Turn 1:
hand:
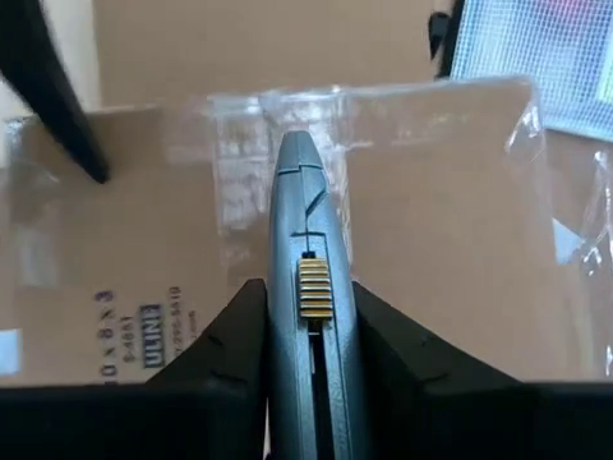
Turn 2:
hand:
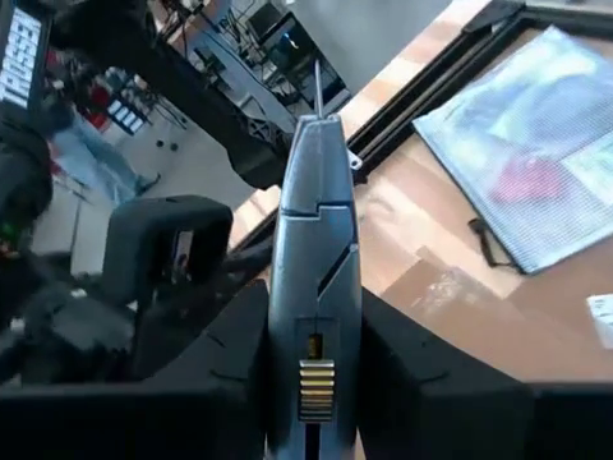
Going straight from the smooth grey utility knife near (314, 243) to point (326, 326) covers 15 millimetres.
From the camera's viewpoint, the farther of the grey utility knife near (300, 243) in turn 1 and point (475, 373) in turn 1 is the grey utility knife near (300, 243) in turn 1.
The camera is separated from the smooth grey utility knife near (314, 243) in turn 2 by 79 millimetres.
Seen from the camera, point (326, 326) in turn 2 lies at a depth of 77 millimetres.
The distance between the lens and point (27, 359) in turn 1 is 154 millimetres.
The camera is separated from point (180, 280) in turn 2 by 177 millimetres.
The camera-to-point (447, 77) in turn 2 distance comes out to 608 millimetres.
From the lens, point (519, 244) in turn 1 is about 157 millimetres away.
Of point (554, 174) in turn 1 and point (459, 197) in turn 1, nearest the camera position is point (459, 197) in turn 1.
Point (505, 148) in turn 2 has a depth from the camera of 485 millimetres.
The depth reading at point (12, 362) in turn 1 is 226 millimetres.
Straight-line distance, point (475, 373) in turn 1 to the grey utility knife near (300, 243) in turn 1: 42 millimetres.
